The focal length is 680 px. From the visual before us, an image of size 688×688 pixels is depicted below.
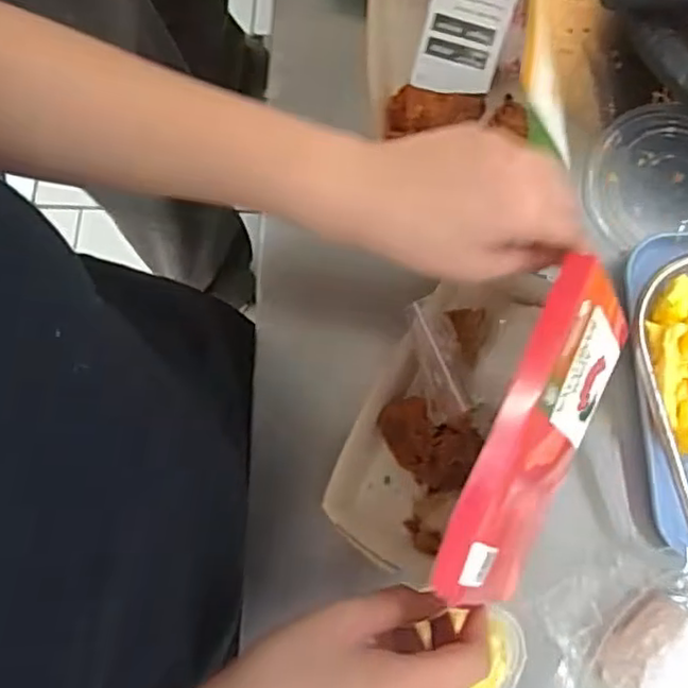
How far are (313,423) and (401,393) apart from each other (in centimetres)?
19.3

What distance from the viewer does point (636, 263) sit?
0.459 meters

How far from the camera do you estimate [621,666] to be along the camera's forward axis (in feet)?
1.331

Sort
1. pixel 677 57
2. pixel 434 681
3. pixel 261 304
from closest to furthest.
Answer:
pixel 434 681 → pixel 677 57 → pixel 261 304

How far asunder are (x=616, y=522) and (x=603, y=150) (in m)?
0.277

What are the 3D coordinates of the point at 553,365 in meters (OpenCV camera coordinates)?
(0.102, 0.010, 0.317)

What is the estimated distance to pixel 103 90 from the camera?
1.042ft

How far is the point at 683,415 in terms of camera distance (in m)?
0.417

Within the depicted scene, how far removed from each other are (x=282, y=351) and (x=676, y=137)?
380 mm

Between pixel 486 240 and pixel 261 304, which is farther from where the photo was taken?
pixel 261 304

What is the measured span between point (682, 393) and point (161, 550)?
316mm

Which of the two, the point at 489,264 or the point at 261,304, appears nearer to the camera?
the point at 489,264

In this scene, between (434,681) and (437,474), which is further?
(437,474)

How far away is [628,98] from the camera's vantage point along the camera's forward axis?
483 millimetres

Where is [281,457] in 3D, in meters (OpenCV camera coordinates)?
(-0.049, 0.094, 0.620)

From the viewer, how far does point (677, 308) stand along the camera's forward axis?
1.359 feet

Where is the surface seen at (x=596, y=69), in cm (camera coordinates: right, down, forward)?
(19.9, -21.7, 49.1)

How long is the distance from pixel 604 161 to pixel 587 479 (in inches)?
9.42

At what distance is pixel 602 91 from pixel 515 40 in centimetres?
8.4

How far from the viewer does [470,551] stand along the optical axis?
1.019 feet

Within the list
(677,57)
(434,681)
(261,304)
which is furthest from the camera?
(261,304)

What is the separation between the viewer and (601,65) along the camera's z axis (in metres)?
0.490

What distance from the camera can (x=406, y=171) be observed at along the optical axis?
321mm
